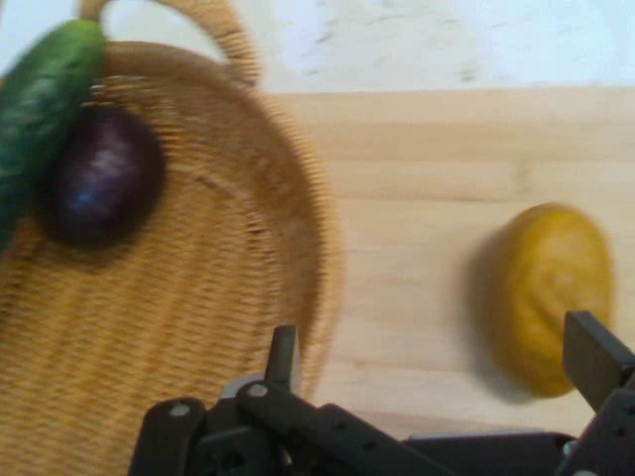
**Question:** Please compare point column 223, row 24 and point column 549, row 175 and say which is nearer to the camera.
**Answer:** point column 223, row 24

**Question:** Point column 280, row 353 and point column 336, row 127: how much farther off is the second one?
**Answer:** 8.5 inches

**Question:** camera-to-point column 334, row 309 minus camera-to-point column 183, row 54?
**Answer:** -1.9 inches

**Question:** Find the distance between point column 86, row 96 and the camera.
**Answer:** 11.9 inches

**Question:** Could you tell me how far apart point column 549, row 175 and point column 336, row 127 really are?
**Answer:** 5.0 inches

